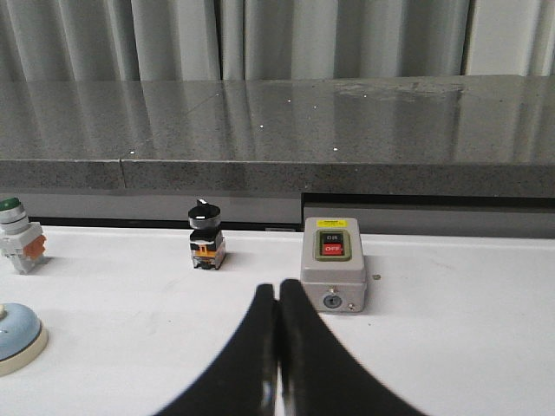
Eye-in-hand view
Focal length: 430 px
### Is the black-knobbed switch near (205, 235) or is point (261, 219) the farther one from the camera?
point (261, 219)

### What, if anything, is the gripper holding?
Nothing

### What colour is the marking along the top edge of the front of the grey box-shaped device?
Yellow

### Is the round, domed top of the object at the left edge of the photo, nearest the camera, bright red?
No, the round, domed top of that object is light blue.

### Distance between the black-knobbed switch near (205, 235) and point (60, 17) please
0.944 metres

